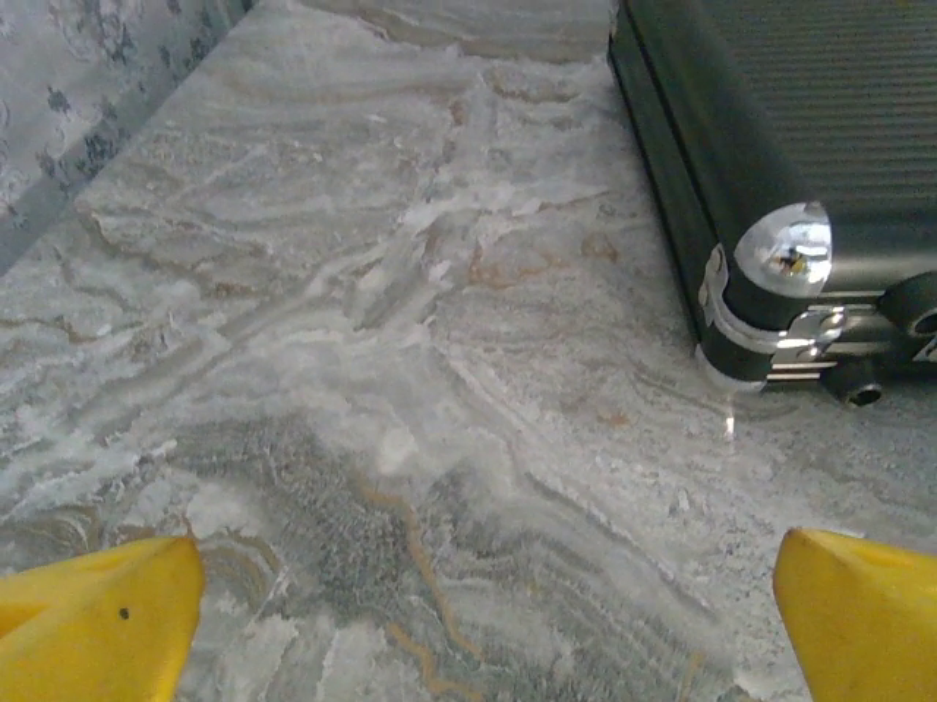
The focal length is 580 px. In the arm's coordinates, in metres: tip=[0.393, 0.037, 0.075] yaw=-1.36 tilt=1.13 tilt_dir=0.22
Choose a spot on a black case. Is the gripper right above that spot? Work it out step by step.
Black case: at (785, 116)
Going straight down, the gripper lands at: (493, 650)
Gap right in the picture ≈ 0.082 m
Gap up in the picture ≈ 0.113 m
Picture right, in the arm's axes = (cos(yaw), sin(yaw)) = (cos(-1.36), sin(-1.36)) = (0.209, -0.978)
Picture up, in the arm's axes = (-sin(yaw), cos(yaw)) = (0.978, 0.209)
Move = gap right × picture right + gap up × picture up = 0.082 × (0.209, -0.978) + 0.113 × (0.978, 0.209) = (0.128, -0.057) m
Goal = tip + move = (0.393, 0.037) + (0.128, -0.057) = (0.521, -0.020) m
Distance to move = √(0.128² + (-0.057)²) = 0.140 m
Lined up (within 0.02 m)? 0.140 ≥ 0.02, so no
